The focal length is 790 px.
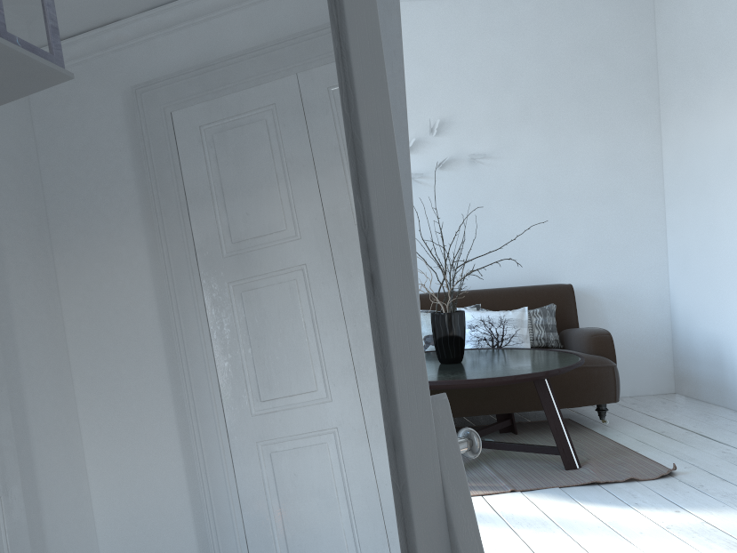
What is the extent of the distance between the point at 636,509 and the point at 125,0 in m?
3.06

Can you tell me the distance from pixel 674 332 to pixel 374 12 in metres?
5.38

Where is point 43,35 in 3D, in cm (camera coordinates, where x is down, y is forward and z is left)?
(-16, 51, 21)

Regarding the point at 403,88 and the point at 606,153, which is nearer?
the point at 403,88

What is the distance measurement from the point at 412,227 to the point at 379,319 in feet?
2.10

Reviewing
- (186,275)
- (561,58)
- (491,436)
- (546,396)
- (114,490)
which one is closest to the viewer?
(114,490)

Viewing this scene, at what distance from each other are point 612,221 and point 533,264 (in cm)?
63

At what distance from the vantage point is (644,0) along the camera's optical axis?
5.60 m

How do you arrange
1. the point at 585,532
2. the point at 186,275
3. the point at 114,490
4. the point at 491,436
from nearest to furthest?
the point at 114,490 < the point at 186,275 < the point at 585,532 < the point at 491,436

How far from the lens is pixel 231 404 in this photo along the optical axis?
56cm

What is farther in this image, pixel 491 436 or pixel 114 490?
pixel 491 436

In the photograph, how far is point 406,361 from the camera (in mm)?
666

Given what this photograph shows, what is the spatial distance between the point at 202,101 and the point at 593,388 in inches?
169

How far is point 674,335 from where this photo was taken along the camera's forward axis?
18.4 ft

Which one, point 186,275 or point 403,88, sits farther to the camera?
point 403,88

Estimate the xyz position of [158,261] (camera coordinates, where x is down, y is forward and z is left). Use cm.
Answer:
(-1, 54, 14)

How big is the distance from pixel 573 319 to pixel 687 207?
1057mm

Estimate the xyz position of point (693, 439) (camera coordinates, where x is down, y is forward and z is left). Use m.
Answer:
(0.87, 4.22, -1.72)

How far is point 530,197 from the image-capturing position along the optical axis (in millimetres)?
5511

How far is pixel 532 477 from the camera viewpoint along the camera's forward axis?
3.65 m

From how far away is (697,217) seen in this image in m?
5.21

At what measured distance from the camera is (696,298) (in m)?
5.28

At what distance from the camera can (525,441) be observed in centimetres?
440
